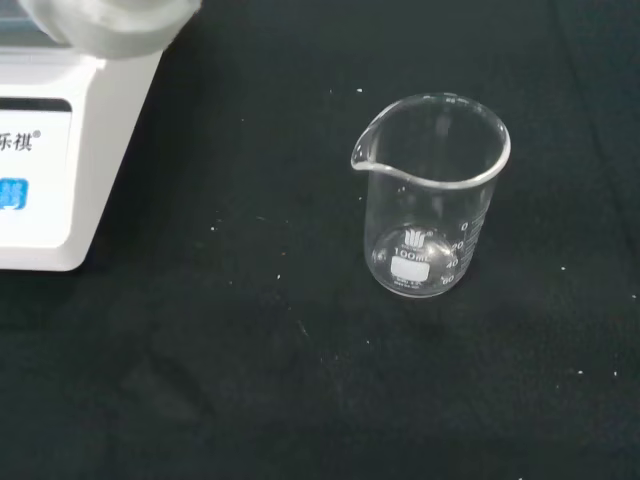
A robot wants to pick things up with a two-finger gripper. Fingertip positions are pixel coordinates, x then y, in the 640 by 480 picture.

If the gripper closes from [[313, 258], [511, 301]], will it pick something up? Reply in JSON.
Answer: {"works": false, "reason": "misses"}

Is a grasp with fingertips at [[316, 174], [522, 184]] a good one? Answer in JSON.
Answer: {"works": true}

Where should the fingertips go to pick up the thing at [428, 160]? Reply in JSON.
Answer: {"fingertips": [[330, 169], [518, 207]]}

